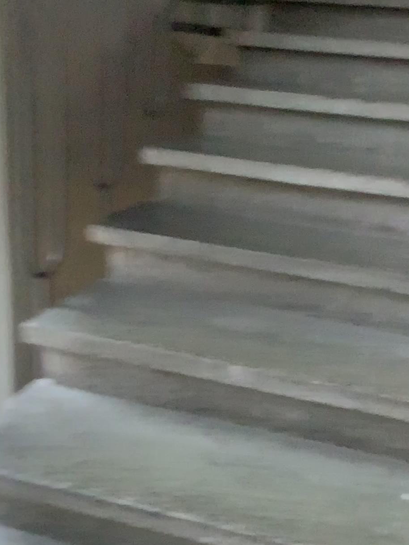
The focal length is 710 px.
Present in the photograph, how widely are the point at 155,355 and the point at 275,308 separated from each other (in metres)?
0.38

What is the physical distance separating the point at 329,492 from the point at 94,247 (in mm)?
1386

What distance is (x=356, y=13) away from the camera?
8.86 feet

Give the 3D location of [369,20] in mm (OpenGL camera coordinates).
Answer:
(611, 931, -2668)

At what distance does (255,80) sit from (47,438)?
57.6 inches

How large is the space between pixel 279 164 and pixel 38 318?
0.80m

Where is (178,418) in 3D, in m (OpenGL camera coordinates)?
(-0.06, -0.32, -1.56)

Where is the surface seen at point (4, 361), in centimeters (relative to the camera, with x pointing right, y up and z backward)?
(-58, -26, -207)

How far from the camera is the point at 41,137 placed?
7.45 feet

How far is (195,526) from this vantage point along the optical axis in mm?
1244

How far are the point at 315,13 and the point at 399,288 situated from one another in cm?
147

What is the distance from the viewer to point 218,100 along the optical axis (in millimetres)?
2307

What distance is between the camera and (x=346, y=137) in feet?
7.19

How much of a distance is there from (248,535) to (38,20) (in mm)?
1640

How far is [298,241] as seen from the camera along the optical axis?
185 centimetres

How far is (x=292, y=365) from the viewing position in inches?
59.1

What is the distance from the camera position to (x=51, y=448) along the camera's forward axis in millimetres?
1425

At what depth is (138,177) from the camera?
2.76m
